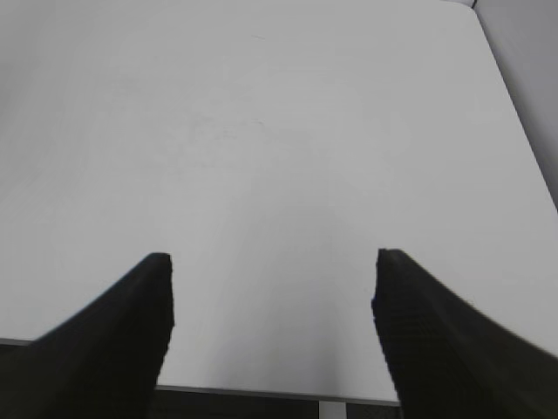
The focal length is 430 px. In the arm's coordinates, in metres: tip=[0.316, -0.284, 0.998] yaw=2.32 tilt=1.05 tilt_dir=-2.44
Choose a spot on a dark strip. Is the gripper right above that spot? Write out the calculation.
Dark strip: pixel (262, 406)
Where the gripper would land: (243, 417)
Error right in the image ~ 0.016 m
Error up in the image ~ 0.011 m
Image right, in the arm's axes = (cos(yaw), sin(yaw)) = (cos(2.32), sin(2.32)) = (-0.681, 0.732)
Image up, in the arm's axes = (-sin(yaw), cos(yaw)) = (-0.732, -0.681)
Move = error right * image right + error up * image up = 0.016 * (-0.681, 0.732) + 0.011 * (-0.732, -0.681) = (-0.019, 0.004) m
Goal = tip + move = (0.316, -0.284) + (-0.019, 0.004) = (0.297, -0.280) m
Length of the move = sqrt((-0.019)**2 + 0.004**2) = 0.019 m
Lined up (within 0.02 m)? 0.019 < 0.02, so yes
